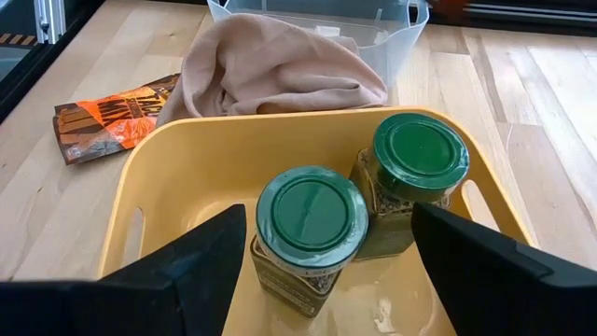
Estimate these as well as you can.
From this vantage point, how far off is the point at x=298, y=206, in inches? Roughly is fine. About 5in.
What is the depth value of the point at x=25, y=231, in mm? About 219mm.
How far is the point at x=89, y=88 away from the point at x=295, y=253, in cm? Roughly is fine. About 31cm.
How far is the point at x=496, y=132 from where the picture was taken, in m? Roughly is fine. About 0.29m.
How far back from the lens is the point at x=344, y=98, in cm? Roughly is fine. About 21cm.
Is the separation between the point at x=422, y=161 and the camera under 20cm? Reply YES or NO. YES.
